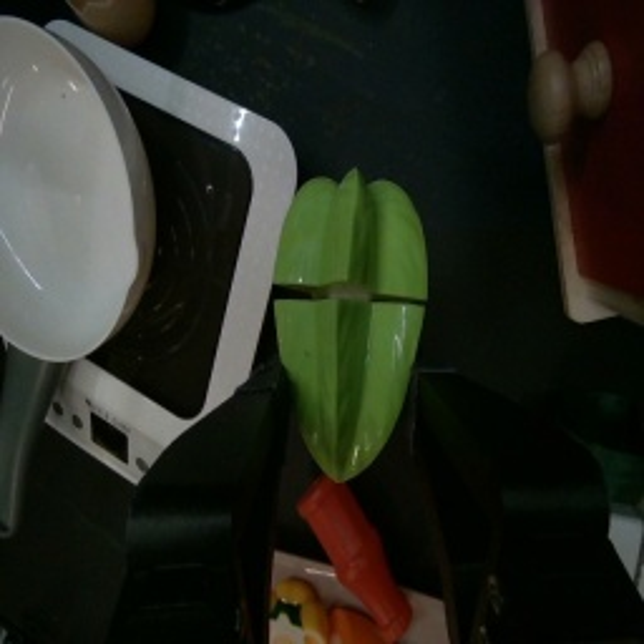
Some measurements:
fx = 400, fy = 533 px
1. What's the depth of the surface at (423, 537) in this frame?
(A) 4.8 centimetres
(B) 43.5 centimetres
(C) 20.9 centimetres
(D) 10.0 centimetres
(C)
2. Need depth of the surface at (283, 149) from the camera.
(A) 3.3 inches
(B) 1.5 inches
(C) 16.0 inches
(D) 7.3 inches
(D)
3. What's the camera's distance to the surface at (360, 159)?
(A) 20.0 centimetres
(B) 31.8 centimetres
(A)
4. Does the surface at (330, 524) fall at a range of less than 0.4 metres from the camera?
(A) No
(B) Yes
(B)
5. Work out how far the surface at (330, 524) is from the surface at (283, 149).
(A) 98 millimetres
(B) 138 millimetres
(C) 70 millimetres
(B)
